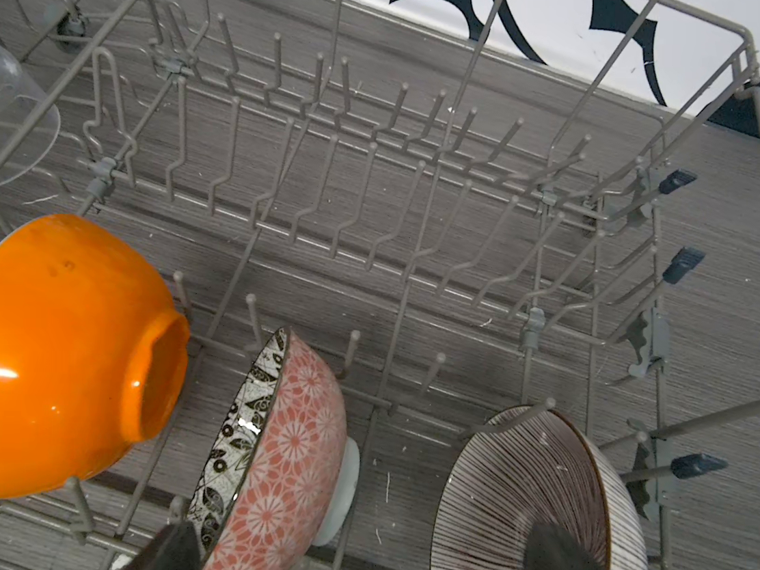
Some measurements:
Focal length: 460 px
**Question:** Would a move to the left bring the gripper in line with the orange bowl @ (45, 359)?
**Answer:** yes

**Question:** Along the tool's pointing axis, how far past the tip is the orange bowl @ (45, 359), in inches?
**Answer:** around 2.7 in

